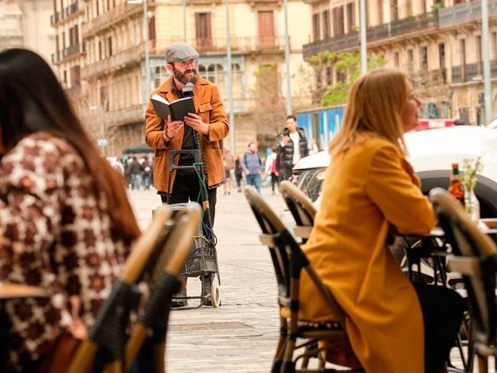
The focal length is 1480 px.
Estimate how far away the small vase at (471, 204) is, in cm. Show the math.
Endpoints: (470, 190), (475, 222)
True size ≈ 14.8 cm
Size in pixels = √((475 - 470)² + (222 - 190)²) = 32 px
Depth = focal length · true size / size in pixels = 1480 · 14.8 / 32 = 684.5 cm
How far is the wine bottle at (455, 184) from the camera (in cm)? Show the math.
Endpoints: (453, 163), (463, 205)
True size ≈ 19.9 cm
Size in pixels = √((463 - 453)² + (205 - 163)²) = 43 px
Depth = focal length · true size / size in pixels = 1480 · 19.9 / 43 = 684.9 cm
